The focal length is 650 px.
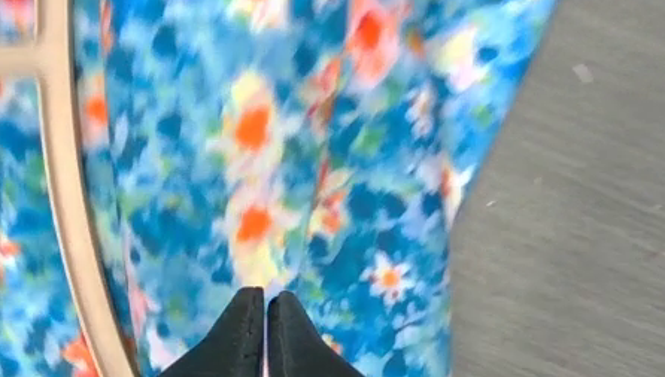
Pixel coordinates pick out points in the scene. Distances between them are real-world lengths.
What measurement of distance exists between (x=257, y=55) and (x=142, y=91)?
4.8 cm

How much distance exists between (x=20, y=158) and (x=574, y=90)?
254 millimetres

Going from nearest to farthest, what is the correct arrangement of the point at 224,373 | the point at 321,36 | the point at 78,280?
the point at 224,373 < the point at 321,36 < the point at 78,280

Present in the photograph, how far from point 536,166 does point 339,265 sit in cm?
10.8

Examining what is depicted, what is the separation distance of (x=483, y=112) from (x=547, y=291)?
9.1 cm

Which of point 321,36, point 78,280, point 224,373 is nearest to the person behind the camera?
point 224,373

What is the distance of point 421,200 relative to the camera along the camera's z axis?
26.7 cm

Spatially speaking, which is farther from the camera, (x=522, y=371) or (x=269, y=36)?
(x=522, y=371)

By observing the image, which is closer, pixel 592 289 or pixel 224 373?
pixel 224 373

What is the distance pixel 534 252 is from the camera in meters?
0.307

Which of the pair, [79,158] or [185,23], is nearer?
[185,23]

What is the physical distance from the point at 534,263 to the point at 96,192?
0.676 feet

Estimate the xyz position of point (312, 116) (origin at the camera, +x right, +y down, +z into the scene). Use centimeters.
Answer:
(-0.8, -2.7, 25.2)

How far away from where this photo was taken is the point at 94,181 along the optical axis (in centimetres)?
29.0

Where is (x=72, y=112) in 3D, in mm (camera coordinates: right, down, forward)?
(-117, -34, 284)

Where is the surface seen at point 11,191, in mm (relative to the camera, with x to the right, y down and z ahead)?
(-148, 1, 285)

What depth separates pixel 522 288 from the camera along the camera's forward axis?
0.308 m

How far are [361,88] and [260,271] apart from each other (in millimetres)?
83

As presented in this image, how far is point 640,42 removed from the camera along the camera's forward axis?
30.3cm

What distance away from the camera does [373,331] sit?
267 mm

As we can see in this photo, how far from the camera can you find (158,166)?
25.5cm

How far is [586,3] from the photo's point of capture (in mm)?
301

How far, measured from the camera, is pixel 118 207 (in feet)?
0.864
